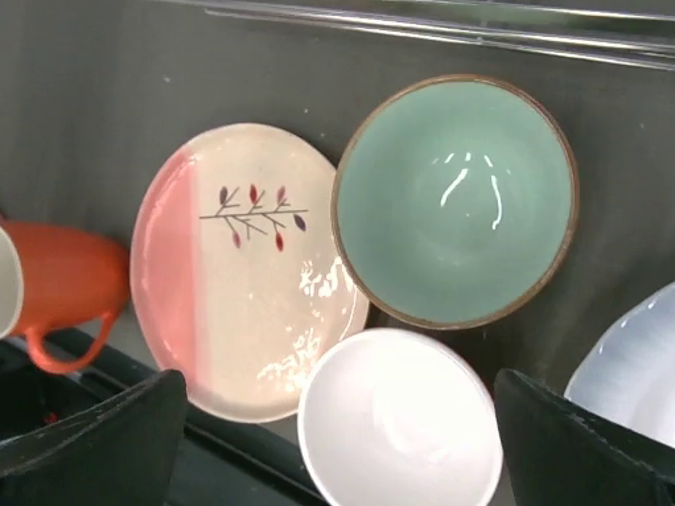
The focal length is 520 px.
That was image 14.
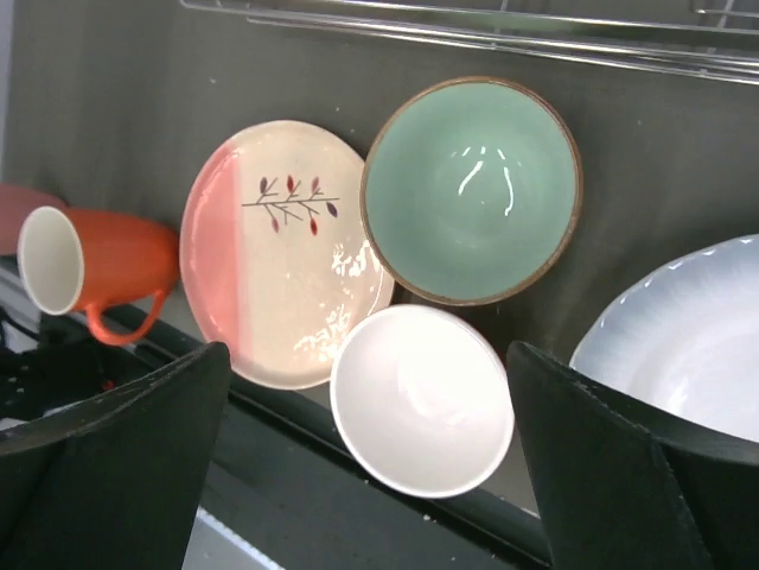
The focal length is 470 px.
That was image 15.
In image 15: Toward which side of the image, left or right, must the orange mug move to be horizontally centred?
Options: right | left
right
